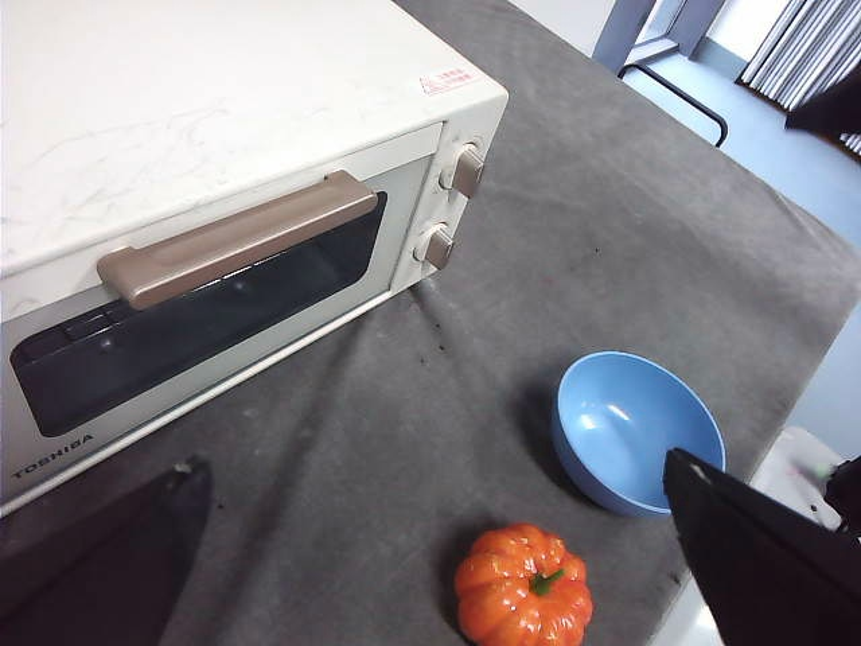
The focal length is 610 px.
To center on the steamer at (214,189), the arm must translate left.
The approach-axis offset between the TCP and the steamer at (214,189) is 17.6 cm.
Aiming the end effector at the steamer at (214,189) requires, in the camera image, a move up.
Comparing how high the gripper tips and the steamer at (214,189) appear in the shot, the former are lower.
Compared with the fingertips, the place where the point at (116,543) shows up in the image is lower.
